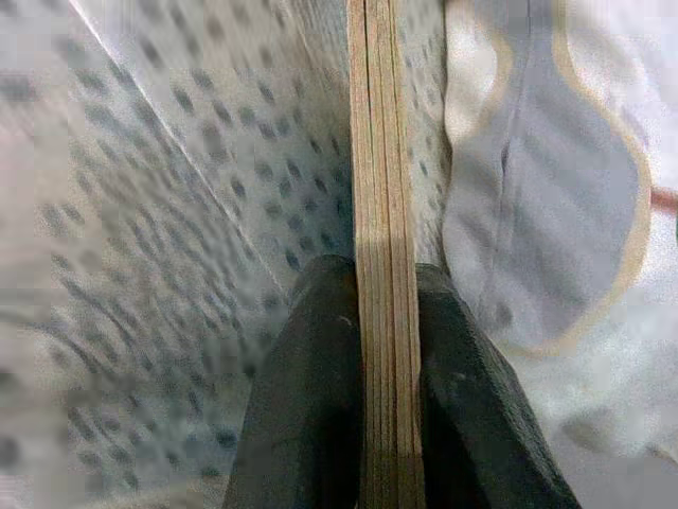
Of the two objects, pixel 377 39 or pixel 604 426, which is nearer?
pixel 377 39

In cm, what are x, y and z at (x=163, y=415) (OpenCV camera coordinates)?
(-4.3, 3.9, 10.5)

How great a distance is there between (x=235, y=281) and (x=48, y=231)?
0.049 metres

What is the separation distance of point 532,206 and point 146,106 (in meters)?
0.196

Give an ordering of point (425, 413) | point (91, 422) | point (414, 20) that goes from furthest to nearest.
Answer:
point (414, 20)
point (91, 422)
point (425, 413)

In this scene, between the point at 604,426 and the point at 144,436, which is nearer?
the point at 144,436

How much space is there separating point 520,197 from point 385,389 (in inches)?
8.09

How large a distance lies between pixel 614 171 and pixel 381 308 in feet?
0.683

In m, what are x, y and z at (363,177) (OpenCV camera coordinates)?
(0.004, -0.013, 0.072)

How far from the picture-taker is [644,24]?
8.78 inches

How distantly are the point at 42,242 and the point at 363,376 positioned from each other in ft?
0.267

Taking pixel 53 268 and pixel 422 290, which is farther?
pixel 53 268

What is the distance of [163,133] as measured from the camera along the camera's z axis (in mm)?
123

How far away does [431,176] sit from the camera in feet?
0.784

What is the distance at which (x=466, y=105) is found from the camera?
278 mm

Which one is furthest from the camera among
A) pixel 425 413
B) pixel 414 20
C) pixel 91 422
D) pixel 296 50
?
pixel 414 20

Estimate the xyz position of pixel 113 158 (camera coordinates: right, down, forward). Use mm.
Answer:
(-59, -25, 112)

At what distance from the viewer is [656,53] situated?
220 millimetres

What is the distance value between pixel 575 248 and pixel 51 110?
22.3cm

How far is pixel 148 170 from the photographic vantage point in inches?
4.66

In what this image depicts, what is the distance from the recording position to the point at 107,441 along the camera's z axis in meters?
0.097

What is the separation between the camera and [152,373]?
0.106m

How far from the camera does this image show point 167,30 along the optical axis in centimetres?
13.0
